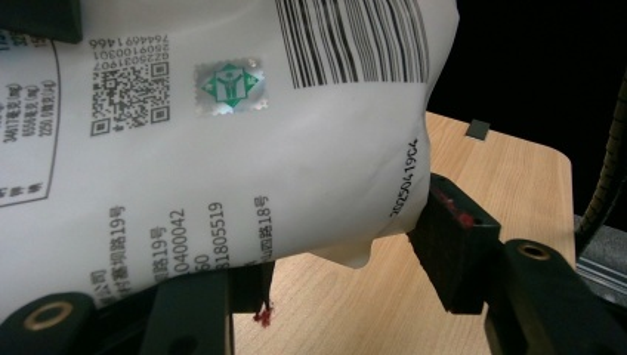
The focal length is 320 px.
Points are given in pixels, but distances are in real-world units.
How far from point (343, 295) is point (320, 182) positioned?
5.98 inches

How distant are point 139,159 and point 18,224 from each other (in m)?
0.019

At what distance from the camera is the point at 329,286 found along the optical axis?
0.642ft

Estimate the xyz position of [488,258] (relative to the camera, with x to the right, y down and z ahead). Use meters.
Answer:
(0.038, 0.017, 0.069)

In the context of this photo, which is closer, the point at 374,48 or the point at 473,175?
the point at 374,48

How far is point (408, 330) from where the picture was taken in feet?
0.578

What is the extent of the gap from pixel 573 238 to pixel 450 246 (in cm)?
24.0

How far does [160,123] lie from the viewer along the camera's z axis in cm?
5.4

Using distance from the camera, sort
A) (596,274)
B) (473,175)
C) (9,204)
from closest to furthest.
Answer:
1. (9,204)
2. (473,175)
3. (596,274)

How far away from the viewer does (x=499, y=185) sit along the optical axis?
0.290 meters

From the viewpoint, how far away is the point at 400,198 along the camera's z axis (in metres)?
0.067

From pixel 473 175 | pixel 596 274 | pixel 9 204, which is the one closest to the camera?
pixel 9 204

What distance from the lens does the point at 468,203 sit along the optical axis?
7.6 centimetres

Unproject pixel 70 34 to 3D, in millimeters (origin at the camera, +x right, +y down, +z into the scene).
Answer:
(-41, -24, 54)

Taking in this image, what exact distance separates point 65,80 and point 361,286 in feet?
0.590

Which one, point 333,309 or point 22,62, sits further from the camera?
point 333,309

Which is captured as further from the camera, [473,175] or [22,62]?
[473,175]

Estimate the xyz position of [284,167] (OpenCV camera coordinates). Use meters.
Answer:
(-0.005, -0.002, 0.055)

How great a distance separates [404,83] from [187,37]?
4.2 centimetres

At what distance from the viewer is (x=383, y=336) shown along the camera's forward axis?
0.173 m

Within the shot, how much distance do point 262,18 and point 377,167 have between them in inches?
1.40

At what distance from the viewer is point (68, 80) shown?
5.5cm

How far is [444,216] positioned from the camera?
0.074 metres
